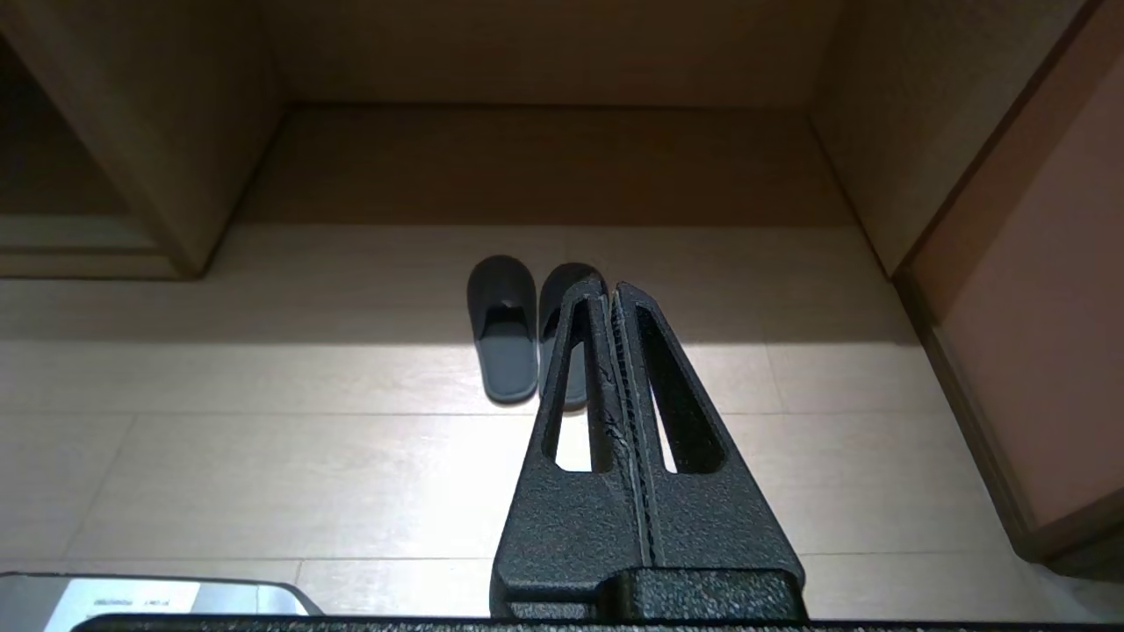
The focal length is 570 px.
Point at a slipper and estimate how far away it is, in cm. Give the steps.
Pixel: (501, 282)
Endpoints: (473, 330), (533, 328)
Size in the image = √((533 − 473)² + (330 − 328)²) = 60 px
True size ≈ 9.3 cm
Depth = focal length × true size ÷ size in the image = 570 × 9.3 ÷ 60 = 88.3 cm
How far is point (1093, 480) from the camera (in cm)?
61.8
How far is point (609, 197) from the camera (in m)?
1.102
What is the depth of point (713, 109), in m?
1.293
